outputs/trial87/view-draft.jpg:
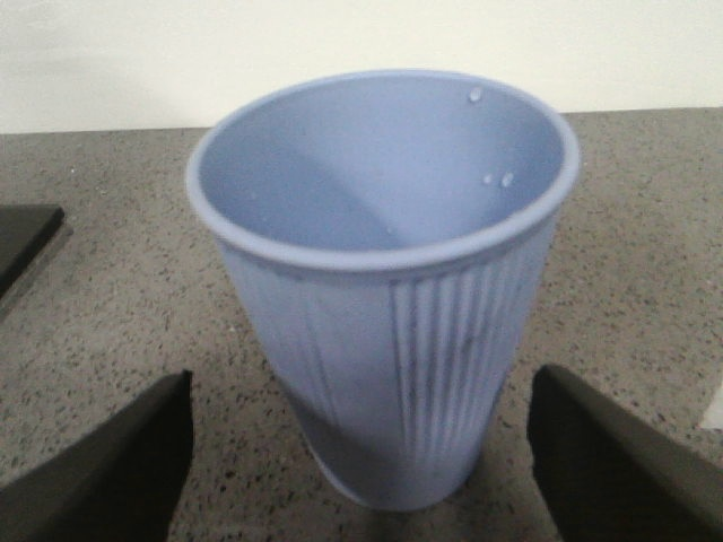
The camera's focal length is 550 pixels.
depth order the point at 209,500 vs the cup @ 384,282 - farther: the point at 209,500
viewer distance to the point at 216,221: 11 centimeters
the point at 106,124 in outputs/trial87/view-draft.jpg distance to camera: 41 centimeters
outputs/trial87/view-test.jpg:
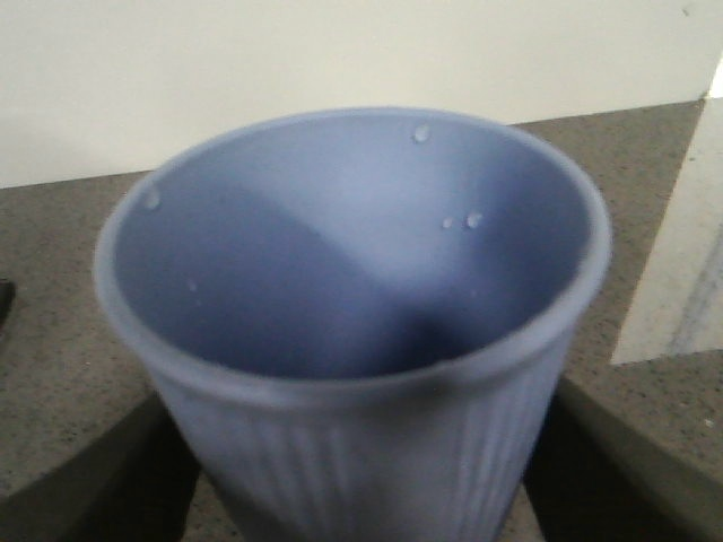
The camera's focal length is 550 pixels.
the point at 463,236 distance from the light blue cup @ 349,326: 4 centimeters
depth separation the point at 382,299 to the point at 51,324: 17 centimeters
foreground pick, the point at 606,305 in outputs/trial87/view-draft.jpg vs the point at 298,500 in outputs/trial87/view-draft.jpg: the point at 298,500 in outputs/trial87/view-draft.jpg
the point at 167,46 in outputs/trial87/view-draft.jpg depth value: 36 centimeters
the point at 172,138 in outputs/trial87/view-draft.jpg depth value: 39 centimeters
